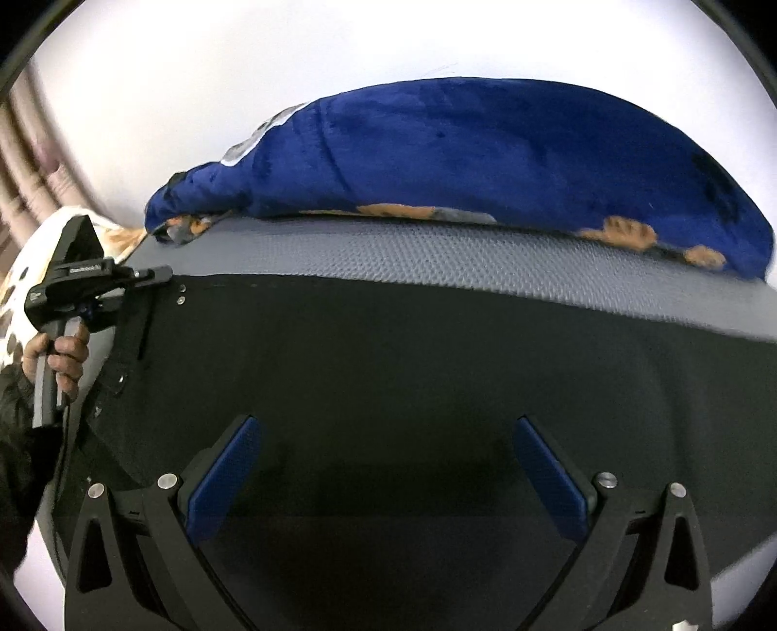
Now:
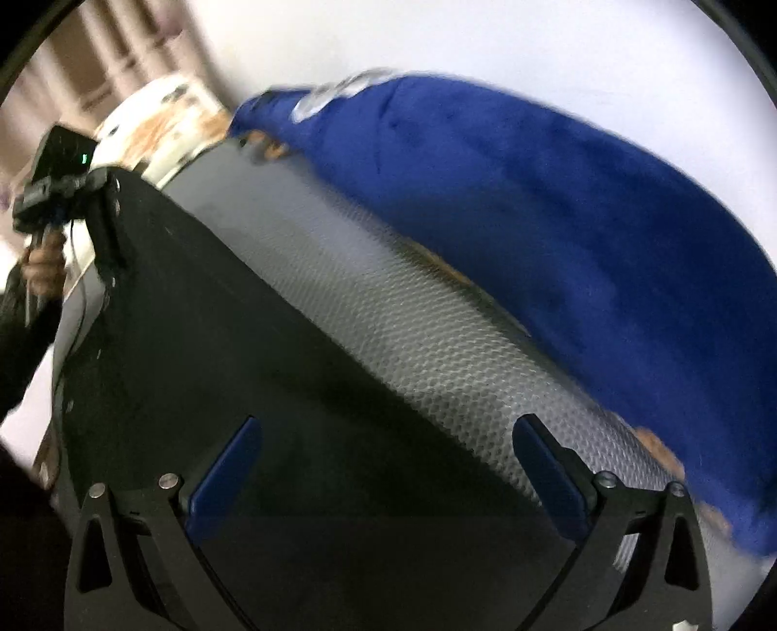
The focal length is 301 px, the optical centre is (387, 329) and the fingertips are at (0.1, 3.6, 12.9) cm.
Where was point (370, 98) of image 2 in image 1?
[301, 119]
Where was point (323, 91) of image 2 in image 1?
[241, 142]
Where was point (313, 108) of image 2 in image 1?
[246, 149]
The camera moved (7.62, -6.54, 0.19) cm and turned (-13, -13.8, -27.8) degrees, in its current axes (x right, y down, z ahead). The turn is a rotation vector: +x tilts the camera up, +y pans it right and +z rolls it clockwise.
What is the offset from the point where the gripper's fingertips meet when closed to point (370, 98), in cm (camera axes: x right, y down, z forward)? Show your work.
In image 1: (301, 119)
Lens distortion: too large to triangulate
Estimated depth ≈ 14.1 cm
Right of the camera ≈ -1.0 cm
Down from the camera ≈ -13.9 cm
From the fingertips = (right, down, depth) - fingertips = (-1.0, -13.9, 14.1) - (0.1, 3.6, 12.9) = (-1.1, -17.5, 1.2) cm
Is that point where the fingertips would close? no
